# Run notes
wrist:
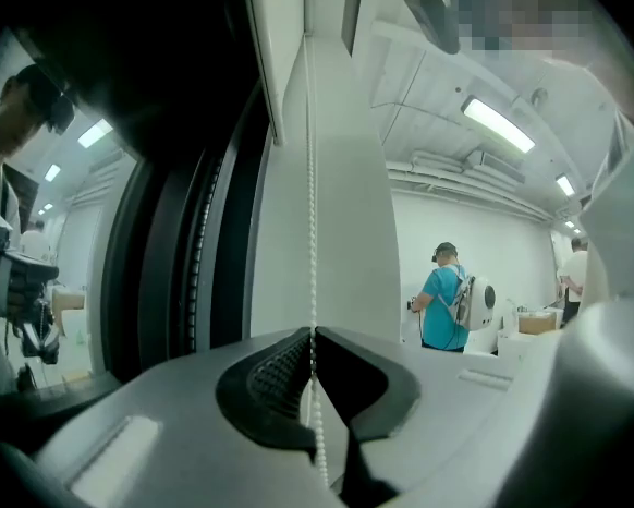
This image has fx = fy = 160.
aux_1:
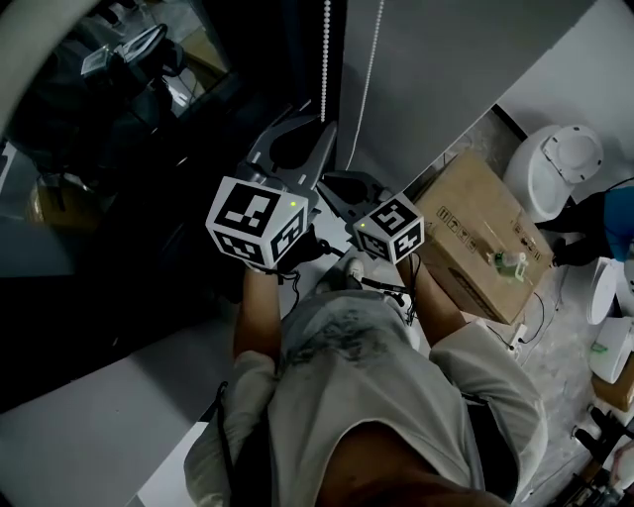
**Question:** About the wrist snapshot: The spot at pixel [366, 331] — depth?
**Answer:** The z-distance from the camera to the spot at pixel [366, 331] is 9 inches.

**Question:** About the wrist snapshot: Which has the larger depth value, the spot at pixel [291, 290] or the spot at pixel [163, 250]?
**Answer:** Between the spot at pixel [291, 290] and the spot at pixel [163, 250], the object deeper in the scene is the spot at pixel [291, 290].

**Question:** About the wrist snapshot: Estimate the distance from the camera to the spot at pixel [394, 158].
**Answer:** The spot at pixel [394, 158] has a depth from the camera of 68 inches.

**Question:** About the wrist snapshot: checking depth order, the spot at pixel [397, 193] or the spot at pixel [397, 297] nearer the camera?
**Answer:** Looking at the spot at pixel [397, 193] and the spot at pixel [397, 297], the camera sits closer to the spot at pixel [397, 297].

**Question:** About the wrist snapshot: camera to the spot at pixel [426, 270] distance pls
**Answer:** The spot at pixel [426, 270] sits 71 inches from the camera.

